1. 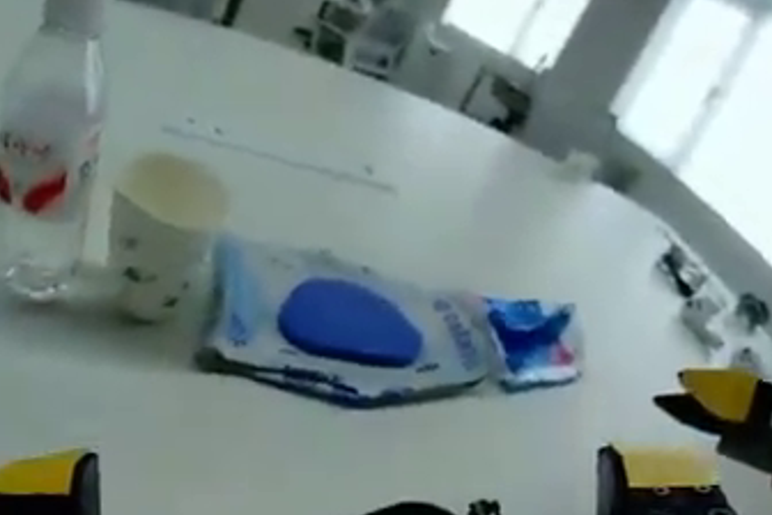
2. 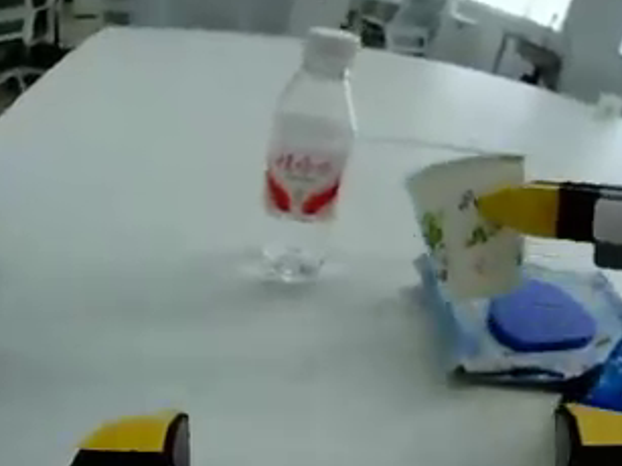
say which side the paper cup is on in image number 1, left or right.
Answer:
left
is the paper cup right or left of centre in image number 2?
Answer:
right
